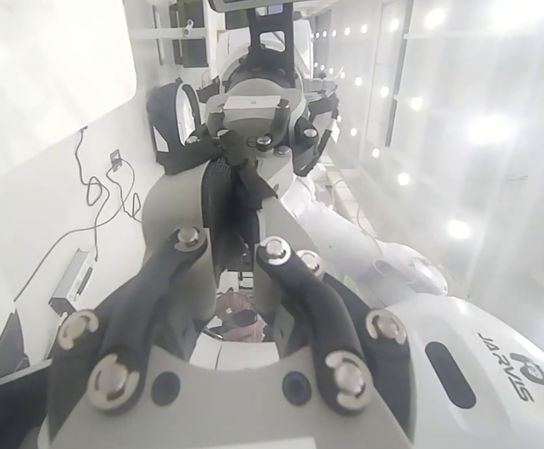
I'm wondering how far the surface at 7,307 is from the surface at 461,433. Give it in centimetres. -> About 89.6 centimetres, straight-line.
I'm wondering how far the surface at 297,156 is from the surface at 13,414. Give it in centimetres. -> About 74.6 centimetres, straight-line.
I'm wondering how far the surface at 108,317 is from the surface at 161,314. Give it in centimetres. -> About 1.3 centimetres, straight-line.
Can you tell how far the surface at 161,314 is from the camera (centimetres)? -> About 7.8 centimetres from the camera.
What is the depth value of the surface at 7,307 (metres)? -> Roughly 0.720 metres.
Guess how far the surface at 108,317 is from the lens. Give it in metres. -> Close to 0.077 metres.
